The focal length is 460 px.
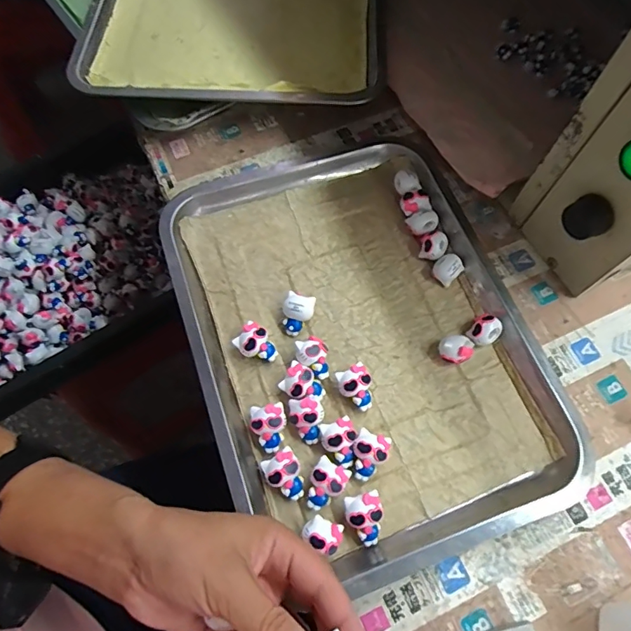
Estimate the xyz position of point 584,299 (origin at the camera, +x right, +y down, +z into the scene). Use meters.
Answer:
(0.238, -0.014, 0.409)

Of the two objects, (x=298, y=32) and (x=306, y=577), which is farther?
(x=298, y=32)

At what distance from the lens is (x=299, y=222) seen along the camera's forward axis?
429 millimetres

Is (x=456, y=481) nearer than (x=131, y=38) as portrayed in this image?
Yes

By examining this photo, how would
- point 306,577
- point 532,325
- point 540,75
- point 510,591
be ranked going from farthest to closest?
1. point 540,75
2. point 532,325
3. point 510,591
4. point 306,577

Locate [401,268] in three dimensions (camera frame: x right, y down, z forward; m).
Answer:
(0.077, -0.042, 0.413)

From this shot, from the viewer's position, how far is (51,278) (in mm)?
561

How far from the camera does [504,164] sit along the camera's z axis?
0.44 meters

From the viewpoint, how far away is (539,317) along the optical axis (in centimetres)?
40.1

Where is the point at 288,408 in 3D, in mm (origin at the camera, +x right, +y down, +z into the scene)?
(-21, 71, 354)

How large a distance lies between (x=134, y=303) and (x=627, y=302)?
53.8 centimetres

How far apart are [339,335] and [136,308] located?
31.3cm

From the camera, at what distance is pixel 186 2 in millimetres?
532

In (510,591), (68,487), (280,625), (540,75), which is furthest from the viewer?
(540,75)

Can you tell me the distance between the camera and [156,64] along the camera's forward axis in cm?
48.9

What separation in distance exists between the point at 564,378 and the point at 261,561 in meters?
0.28

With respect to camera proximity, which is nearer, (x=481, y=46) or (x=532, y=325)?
(x=532, y=325)

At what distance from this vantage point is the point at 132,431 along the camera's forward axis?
2.427ft

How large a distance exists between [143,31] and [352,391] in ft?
1.51

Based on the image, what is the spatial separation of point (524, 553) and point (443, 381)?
13.4 cm

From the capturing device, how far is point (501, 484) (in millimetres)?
347

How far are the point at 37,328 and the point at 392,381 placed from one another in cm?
44.6

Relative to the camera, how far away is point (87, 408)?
0.69 meters
